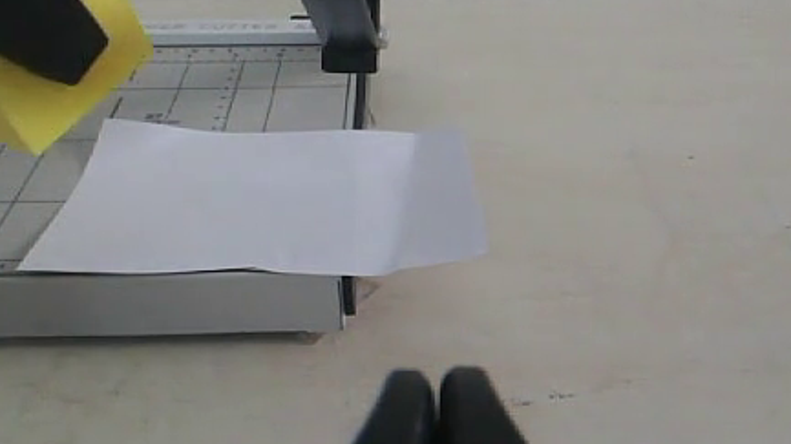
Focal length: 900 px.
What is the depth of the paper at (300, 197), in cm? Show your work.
True size: about 18.0 cm
Opposite edges: (72, 196), (478, 199)
Apparent size = sqrt((478 - 72)^2 + (199 - 196)^2) = 406 px
Depth = focal length * true size / apparent size = 900 * 18.0 / 406 = 39.9 cm
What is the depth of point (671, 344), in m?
0.382
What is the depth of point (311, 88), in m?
0.484
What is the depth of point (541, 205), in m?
0.461
